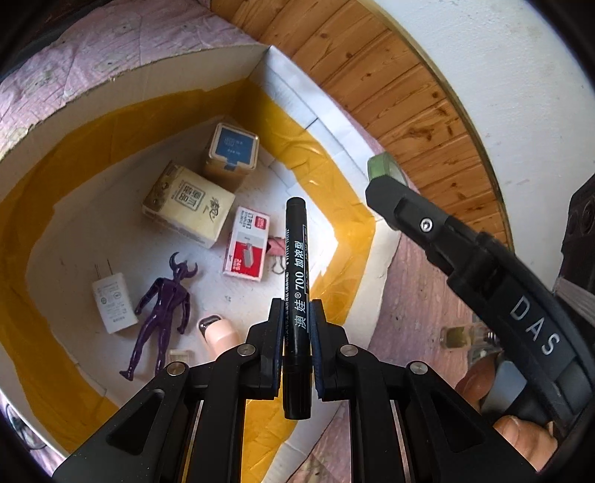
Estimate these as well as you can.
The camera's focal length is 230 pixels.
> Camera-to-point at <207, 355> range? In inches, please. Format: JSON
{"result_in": 7.1}
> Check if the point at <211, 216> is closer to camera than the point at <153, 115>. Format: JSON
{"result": false}
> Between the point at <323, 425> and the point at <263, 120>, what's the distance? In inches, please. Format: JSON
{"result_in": 10.8}
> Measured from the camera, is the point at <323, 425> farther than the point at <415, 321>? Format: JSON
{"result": false}
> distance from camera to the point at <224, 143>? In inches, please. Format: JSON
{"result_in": 7.4}
